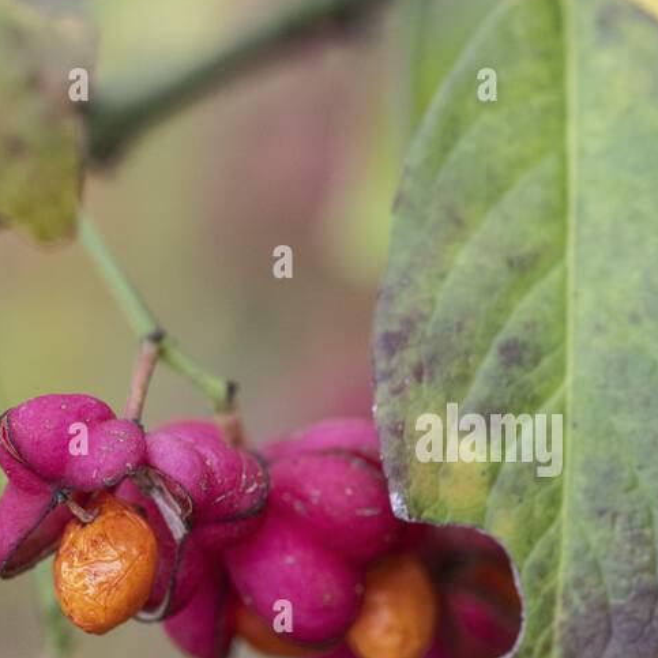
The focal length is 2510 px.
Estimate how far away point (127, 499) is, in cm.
12.1
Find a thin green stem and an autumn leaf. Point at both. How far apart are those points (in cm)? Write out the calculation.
Thin green stem: at (150, 319), depth ~ 12.8 cm
Autumn leaf: at (576, 341), depth ~ 12.8 cm
Difference across the image ~ 2.2 cm
Depth difference = 12.8 - 12.8 = 0.0 cm
Distance = sqrt(difference across the image**2 + depth difference**2) = sqrt(2.2**2 + 0.0**2) = 2.2 cm
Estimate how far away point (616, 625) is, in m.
0.125
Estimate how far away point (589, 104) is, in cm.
13.7
